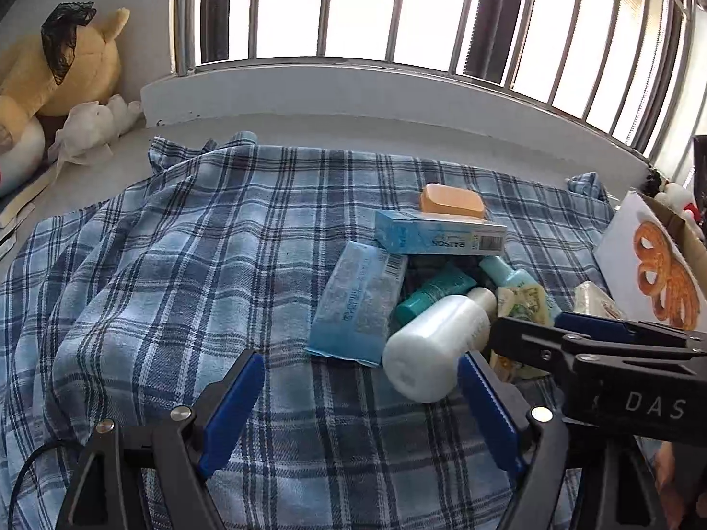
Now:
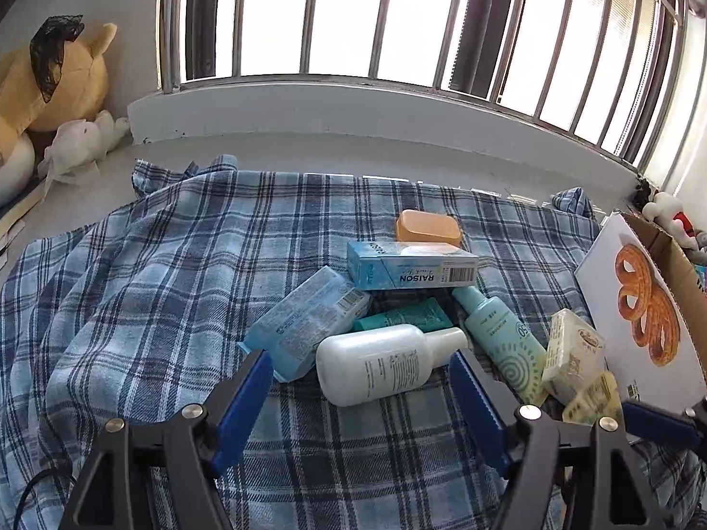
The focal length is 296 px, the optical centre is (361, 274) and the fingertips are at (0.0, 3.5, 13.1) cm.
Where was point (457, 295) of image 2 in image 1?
[484, 266]
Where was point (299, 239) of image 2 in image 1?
[324, 210]
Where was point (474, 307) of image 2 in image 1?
[502, 278]
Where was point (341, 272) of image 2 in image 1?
[369, 241]
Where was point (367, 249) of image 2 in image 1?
[397, 214]
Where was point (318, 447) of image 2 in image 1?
[354, 416]
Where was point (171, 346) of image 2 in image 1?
[193, 311]
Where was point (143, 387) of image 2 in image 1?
[161, 353]
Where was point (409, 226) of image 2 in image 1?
[434, 199]
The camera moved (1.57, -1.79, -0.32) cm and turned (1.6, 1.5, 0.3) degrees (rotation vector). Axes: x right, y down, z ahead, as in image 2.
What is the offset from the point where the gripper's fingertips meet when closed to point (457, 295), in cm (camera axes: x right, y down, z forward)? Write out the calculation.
Match in image 1: (484, 266)
Lens distortion: too large to triangulate
Depth by eye ≈ 21.0 cm
Right of the camera ≈ 7.1 cm
Down from the camera ≈ 1.6 cm
Offset = (right, down, depth) − fingertips = (7.1, 1.6, 21.0) − (0.0, 3.5, 13.1) = (7.1, -1.9, 7.9) cm
Between the fingers? no
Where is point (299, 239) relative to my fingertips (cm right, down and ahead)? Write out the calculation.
Match in image 1: (324, 210)
Lens distortion: too large to triangulate
Depth by eye ≈ 25.2 cm
Right of the camera = (x − centre x) × depth / focal length = (299 − 361) × 25.2 / 296 = -5.3 cm
Down from the camera = (y − centre y) × depth / focal length = (239 − 274) × 25.2 / 296 = -3.0 cm
Offset = (right, down, depth) − fingertips = (-5.3, -3.0, 25.2) − (0.0, 3.5, 13.1) = (-5.3, -6.5, 12.1) cm
Between the fingers? no
